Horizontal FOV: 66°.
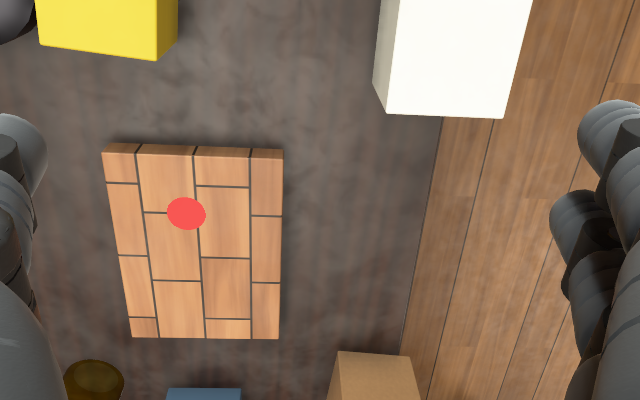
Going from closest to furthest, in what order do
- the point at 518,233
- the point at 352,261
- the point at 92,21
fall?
the point at 92,21, the point at 352,261, the point at 518,233

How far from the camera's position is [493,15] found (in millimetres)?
334

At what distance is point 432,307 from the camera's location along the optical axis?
5.100 ft

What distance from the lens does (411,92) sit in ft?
1.175

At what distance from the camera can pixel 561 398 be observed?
179.1cm

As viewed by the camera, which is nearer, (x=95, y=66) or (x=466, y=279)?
(x=95, y=66)

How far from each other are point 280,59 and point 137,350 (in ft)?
1.250

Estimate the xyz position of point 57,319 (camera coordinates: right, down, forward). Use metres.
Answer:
(-0.293, 0.133, 0.551)

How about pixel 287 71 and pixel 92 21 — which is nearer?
pixel 92 21

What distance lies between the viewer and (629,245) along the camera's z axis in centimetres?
10.1

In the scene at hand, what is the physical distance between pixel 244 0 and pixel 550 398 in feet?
6.149

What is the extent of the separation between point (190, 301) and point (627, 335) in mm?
492

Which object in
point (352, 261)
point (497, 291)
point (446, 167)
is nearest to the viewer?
point (352, 261)

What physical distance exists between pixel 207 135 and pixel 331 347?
0.296m

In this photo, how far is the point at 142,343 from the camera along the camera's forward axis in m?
0.574

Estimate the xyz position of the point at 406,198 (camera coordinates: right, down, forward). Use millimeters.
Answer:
(86, -2, 493)

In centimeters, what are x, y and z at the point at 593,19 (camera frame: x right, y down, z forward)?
(63.5, -41.9, 114.5)

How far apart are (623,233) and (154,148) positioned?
1.332 ft

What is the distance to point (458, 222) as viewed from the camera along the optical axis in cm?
140.3

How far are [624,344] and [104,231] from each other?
505 mm

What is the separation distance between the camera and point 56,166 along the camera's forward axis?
0.462 meters

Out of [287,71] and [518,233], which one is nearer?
[287,71]

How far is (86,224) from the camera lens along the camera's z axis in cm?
49.3
